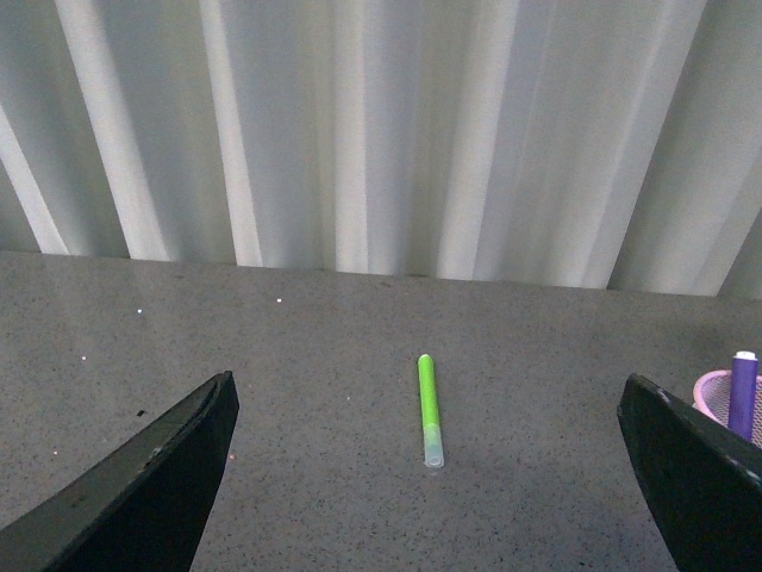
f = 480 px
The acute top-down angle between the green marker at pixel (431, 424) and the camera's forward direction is 1 deg.
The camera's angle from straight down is 59 deg.
